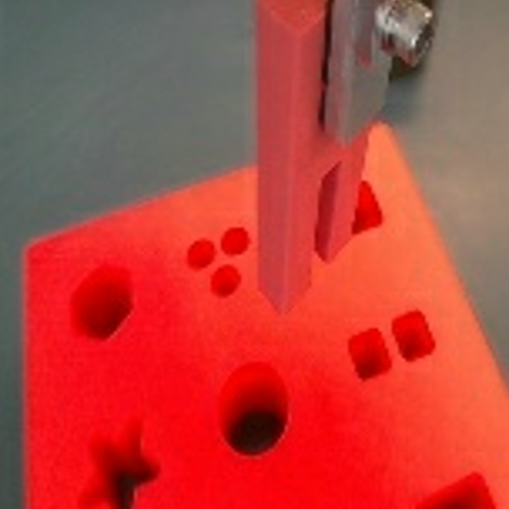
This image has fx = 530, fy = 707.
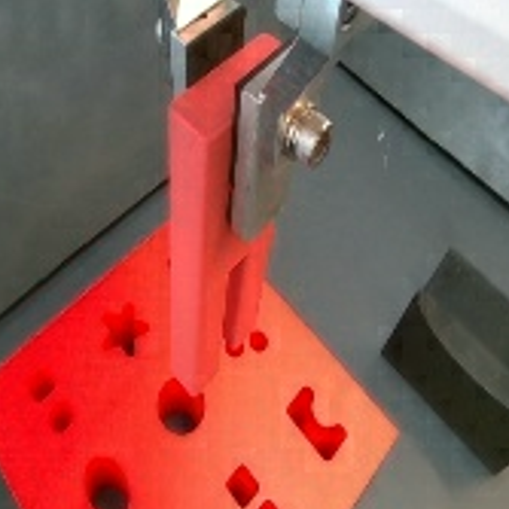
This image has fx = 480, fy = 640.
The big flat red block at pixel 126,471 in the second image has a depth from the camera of 31.7 cm.
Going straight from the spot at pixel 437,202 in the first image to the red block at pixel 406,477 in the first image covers 17.1 cm.
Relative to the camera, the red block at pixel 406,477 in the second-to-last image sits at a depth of 24.4 cm.
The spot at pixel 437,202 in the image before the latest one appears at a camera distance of 36.5 cm.
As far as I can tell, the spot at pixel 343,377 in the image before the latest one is 26.6 cm from the camera.
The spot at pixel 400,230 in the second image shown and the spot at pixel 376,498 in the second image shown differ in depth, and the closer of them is the spot at pixel 376,498 in the second image shown.
